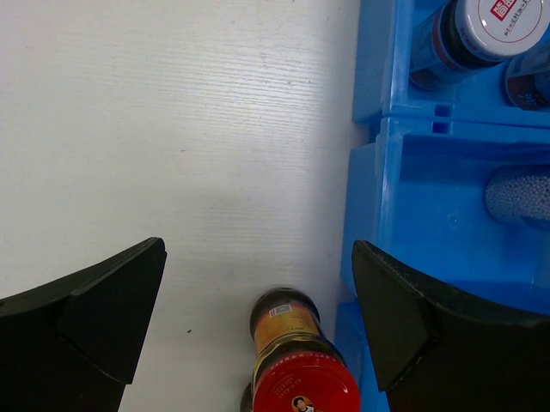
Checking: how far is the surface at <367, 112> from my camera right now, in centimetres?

26.1 centimetres

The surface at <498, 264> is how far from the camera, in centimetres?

34.1 centimetres

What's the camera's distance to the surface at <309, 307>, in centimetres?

29.5 centimetres

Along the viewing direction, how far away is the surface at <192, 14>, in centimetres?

29.9 centimetres

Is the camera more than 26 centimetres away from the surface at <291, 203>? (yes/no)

yes

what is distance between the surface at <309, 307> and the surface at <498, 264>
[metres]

0.206 metres

